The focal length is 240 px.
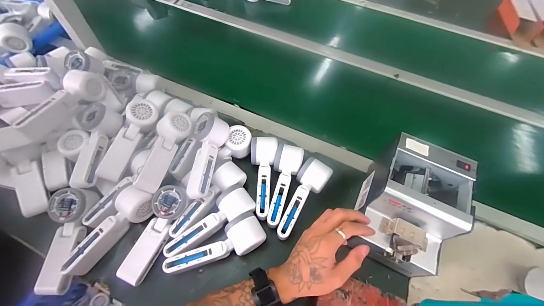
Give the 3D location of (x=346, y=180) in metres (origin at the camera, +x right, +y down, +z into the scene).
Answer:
(0.153, 0.057, 0.500)

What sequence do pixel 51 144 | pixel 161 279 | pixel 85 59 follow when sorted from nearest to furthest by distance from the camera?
pixel 161 279
pixel 51 144
pixel 85 59

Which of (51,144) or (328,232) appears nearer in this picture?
(328,232)

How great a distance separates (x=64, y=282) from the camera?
1.246ft

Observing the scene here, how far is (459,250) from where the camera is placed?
0.449 meters

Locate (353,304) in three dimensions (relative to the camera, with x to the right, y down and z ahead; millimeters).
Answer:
(123, 229, 366)

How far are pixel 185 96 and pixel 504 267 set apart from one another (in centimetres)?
73.4

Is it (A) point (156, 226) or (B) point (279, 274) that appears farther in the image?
(A) point (156, 226)

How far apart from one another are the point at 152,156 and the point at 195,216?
129 mm

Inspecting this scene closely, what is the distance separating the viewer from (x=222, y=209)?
0.431 meters

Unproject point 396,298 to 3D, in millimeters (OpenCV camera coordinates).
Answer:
(192, 224, 372)

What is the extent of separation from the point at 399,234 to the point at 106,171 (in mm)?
498

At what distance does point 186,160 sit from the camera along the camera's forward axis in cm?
47.0

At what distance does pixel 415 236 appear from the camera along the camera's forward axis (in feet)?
1.181

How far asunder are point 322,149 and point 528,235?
0.418 m

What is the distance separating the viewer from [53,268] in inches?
15.61

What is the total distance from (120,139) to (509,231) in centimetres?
75.6

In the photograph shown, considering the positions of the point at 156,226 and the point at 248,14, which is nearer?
the point at 156,226

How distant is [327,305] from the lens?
0.365m

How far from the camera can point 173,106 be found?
520 millimetres

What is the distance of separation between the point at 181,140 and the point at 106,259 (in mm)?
240

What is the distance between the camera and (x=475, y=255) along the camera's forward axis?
0.444 metres

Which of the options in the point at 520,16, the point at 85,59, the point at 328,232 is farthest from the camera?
the point at 520,16
